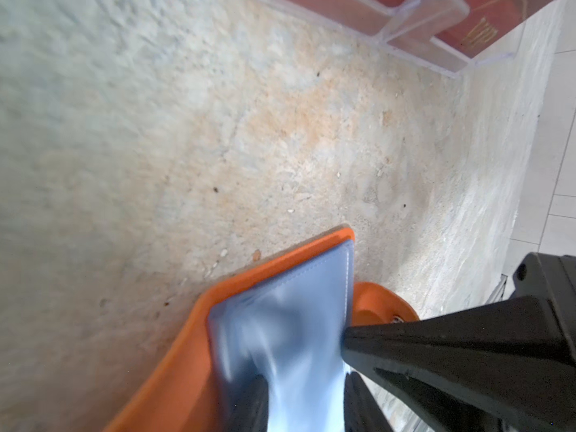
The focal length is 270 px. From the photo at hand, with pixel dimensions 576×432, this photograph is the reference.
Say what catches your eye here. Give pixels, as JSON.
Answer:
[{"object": "clear acrylic rack", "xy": [427, 16]}]

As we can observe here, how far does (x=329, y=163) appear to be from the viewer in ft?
0.35

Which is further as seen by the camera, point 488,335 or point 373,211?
point 373,211

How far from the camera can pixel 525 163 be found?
1.539 ft

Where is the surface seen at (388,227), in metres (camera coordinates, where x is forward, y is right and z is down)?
(0.149, 0.057, 0.007)

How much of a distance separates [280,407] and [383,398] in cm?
13.5

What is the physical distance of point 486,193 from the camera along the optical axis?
301 millimetres

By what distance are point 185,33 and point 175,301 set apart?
2.39 inches

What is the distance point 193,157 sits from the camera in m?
0.07

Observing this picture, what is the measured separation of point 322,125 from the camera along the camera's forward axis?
99 millimetres

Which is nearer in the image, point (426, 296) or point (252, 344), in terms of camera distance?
point (252, 344)

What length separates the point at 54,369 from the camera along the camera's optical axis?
2.29 inches

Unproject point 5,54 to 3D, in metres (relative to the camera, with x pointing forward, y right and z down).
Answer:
(0.048, -0.045, -0.024)

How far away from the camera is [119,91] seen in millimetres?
59

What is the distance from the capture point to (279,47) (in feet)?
0.27

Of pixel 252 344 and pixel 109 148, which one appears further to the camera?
pixel 252 344

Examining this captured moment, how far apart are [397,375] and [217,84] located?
0.13 metres

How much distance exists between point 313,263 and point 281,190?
30 millimetres
